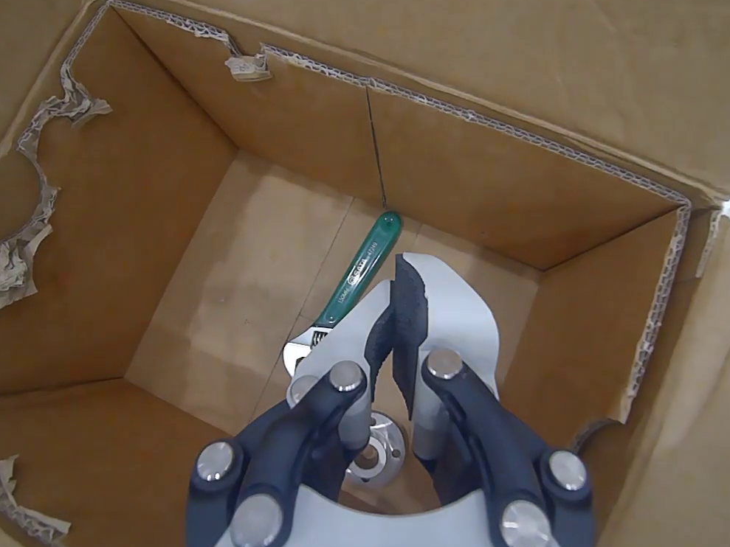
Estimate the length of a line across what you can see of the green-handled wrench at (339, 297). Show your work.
True size ≈ 15.1 cm
Edges: (287, 369), (399, 216)
Apparent size = √((399 − 287)² + (369 − 216)²) = 190 px
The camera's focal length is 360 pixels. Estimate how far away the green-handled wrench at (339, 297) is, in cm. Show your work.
Distance = focal length × true size ÷ apparent size = 360 × 15.1 ÷ 190 = 28.6 cm
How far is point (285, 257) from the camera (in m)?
0.299
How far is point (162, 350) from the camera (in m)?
0.293
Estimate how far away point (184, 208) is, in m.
0.281
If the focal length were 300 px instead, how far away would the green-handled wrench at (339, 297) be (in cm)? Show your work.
Distance = focal length × true size ÷ apparent size = 300 × 15.1 ÷ 190 = 23.8 cm
